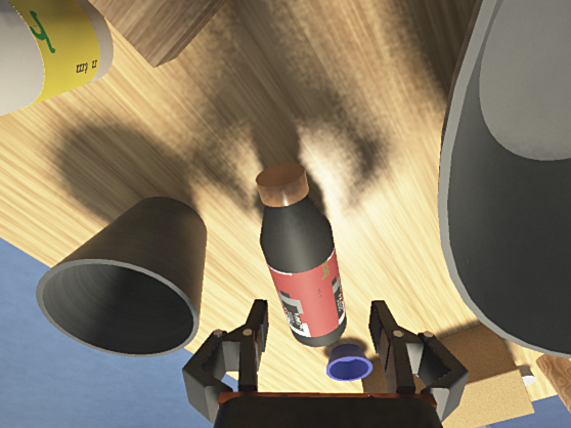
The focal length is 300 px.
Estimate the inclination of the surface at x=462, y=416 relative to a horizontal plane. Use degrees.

0 degrees

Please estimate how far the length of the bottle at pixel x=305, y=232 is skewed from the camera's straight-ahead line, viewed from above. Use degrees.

14 degrees

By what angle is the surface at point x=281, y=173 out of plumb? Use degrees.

0 degrees

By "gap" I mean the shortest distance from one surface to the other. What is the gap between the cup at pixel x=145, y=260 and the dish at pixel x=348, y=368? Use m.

0.17 m

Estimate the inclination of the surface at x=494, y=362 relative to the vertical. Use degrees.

0 degrees

